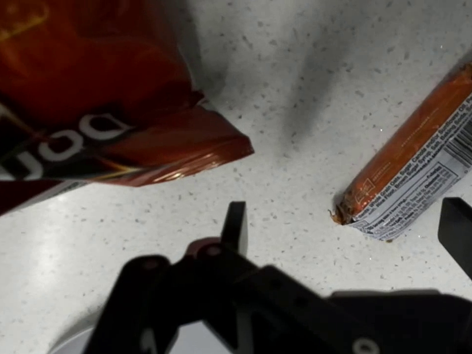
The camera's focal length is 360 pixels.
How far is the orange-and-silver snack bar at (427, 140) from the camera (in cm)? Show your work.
Real size ≈ 4.2 cm
Edge pixels: (406, 120), (464, 175)
Apparent size = √((464 − 406)² + (175 − 120)²) = 80 px
Distance from the camera = focal length × real size / apparent size = 360 × 4.2 / 80 = 18.9 cm
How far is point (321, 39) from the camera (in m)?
0.17
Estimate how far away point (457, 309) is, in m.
0.09
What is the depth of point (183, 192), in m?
0.21
